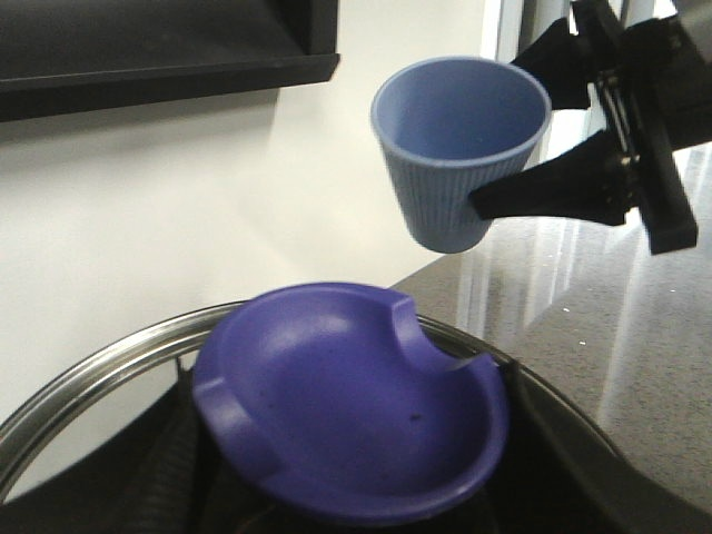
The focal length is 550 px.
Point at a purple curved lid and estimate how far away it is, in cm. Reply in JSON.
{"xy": [329, 401], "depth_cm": 10.0}
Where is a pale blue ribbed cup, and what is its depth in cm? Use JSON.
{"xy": [458, 121], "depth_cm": 31.7}
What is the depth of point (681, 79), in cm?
26.4
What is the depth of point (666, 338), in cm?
64.5
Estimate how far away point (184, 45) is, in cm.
37.7
